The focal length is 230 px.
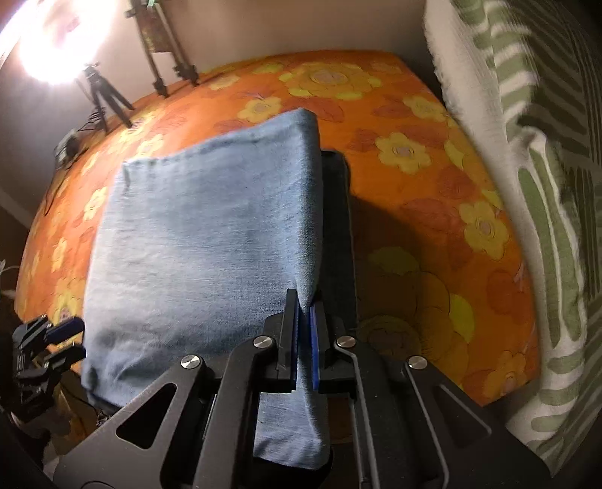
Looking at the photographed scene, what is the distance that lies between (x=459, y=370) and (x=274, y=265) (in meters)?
0.161

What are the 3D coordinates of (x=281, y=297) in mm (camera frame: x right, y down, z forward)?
(-11, 31, 117)

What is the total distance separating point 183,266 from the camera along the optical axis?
0.137 m

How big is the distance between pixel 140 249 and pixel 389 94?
365mm

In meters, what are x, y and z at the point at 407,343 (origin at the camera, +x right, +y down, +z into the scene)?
(0.077, 0.077, 0.143)

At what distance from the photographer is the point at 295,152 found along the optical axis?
5.53 inches

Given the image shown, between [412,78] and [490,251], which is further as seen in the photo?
[412,78]

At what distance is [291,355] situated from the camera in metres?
0.071

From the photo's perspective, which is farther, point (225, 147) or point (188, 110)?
point (188, 110)

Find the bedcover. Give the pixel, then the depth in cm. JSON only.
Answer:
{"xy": [432, 226], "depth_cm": 18.0}

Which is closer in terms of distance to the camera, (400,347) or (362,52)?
(400,347)

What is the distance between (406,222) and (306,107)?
0.204m

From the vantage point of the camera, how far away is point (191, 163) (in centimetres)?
17.5

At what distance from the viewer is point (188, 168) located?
0.173 m

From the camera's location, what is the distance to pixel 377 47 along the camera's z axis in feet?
1.224

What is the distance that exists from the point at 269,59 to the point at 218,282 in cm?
48.9

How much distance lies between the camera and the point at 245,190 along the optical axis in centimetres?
15.0

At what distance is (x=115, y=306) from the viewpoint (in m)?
0.128
